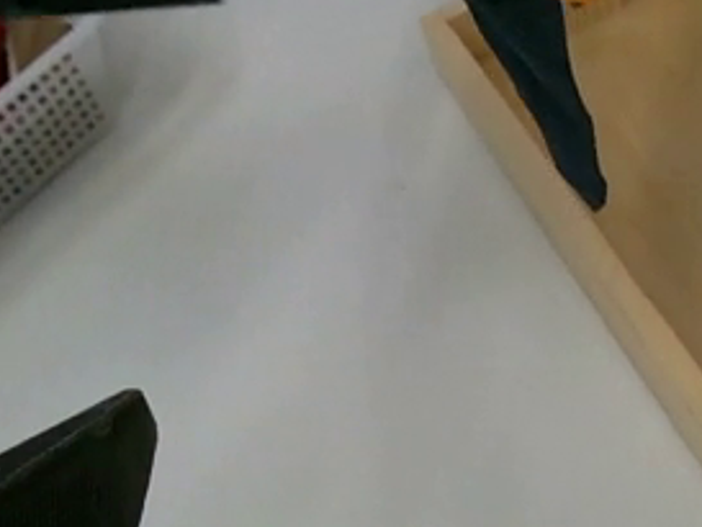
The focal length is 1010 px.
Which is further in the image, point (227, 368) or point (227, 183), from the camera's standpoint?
point (227, 183)

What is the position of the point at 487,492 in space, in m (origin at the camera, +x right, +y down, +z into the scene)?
(0.073, 0.122, 0.532)

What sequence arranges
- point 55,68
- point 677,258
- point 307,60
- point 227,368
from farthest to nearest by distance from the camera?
point 307,60
point 55,68
point 227,368
point 677,258

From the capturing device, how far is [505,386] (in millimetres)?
568

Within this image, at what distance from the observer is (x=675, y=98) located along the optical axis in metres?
0.650

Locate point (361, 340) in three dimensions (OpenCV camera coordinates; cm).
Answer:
(0.8, 4.7, 61.9)

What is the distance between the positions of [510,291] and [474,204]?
0.254ft

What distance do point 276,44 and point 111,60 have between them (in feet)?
0.497

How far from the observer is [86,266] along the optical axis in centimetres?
73.7

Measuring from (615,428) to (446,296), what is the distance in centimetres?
14.0

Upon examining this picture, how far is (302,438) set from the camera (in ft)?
1.937

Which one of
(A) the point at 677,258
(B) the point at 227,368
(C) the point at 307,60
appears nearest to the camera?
(A) the point at 677,258

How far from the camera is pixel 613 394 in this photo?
1.778 ft

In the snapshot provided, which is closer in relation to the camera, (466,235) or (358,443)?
(358,443)

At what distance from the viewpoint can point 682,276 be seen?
1.865 ft

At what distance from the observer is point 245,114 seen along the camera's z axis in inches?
30.91

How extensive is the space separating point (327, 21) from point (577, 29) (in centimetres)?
21.1

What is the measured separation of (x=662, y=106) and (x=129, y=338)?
1.255ft

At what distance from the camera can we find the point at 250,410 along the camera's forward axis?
0.615 metres

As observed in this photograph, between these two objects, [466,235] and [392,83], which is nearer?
[466,235]

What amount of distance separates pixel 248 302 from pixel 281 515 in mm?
157

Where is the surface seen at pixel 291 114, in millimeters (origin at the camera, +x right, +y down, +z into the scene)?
(-42, -112, 768)

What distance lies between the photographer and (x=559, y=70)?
1.358 feet
